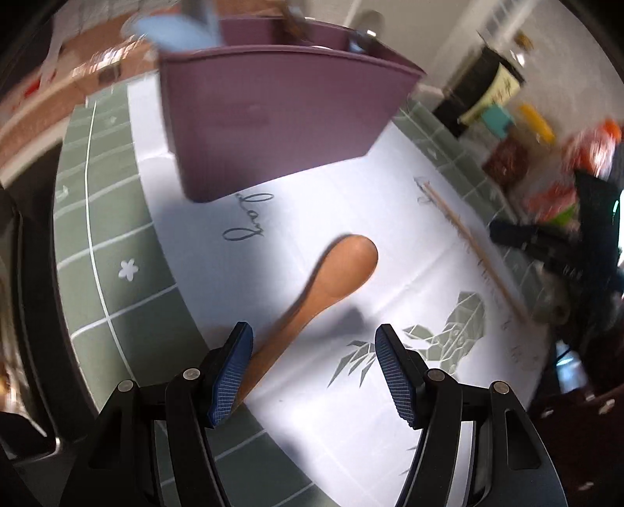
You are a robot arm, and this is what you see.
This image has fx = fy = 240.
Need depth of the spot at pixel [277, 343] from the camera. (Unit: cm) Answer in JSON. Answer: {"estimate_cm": 12.5}
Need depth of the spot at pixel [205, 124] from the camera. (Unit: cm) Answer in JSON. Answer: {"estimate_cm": 9.2}
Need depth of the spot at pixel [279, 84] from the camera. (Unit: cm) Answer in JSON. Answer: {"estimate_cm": 9.2}
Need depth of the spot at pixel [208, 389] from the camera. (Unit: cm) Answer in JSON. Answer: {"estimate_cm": 6.8}
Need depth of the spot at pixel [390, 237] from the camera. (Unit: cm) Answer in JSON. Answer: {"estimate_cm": 18.2}
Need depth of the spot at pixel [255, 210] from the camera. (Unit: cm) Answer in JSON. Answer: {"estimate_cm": 15.8}
